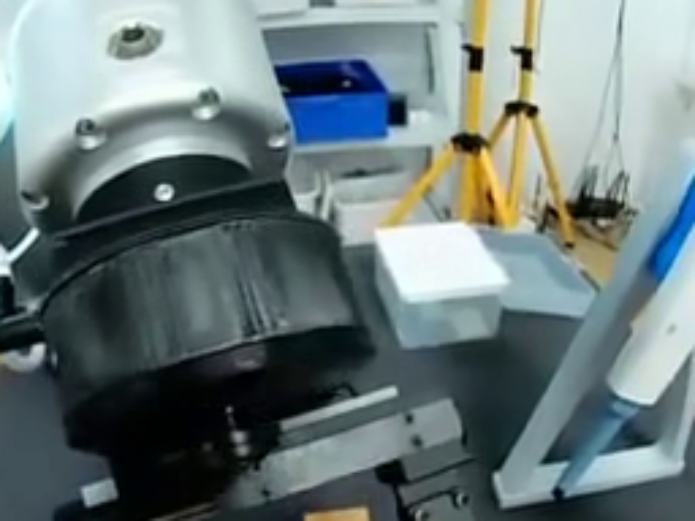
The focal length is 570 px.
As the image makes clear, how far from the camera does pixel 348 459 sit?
0.487ft

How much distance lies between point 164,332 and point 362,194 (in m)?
2.054

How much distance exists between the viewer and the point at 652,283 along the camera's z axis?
0.285 metres

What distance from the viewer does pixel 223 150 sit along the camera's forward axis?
0.168 m

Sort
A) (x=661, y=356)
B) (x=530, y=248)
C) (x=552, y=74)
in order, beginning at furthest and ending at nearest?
(x=552, y=74), (x=530, y=248), (x=661, y=356)

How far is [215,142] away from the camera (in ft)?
0.543

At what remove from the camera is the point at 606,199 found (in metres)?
2.532

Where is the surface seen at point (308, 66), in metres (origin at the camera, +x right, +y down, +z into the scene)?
(-0.152, -0.762, 2.143)

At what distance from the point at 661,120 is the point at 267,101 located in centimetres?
279.2

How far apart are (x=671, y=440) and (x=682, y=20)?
8.416ft

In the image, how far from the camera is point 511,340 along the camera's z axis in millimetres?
548

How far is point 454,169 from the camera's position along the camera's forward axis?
6.848 feet

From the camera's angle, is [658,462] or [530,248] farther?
[530,248]

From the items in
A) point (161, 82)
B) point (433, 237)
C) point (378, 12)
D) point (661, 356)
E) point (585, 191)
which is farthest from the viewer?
point (585, 191)

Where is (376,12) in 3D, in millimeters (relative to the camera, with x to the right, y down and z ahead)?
(78, -757, 1616)

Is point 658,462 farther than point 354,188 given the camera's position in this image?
No

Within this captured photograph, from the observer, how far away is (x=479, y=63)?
163.3 centimetres

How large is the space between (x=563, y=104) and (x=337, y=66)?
991 mm

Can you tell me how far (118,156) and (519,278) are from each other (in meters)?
0.498

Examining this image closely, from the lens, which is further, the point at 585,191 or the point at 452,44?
the point at 585,191

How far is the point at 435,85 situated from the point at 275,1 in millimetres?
864

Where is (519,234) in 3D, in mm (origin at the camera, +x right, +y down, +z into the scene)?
(203, -36, 663)

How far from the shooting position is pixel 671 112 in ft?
7.902
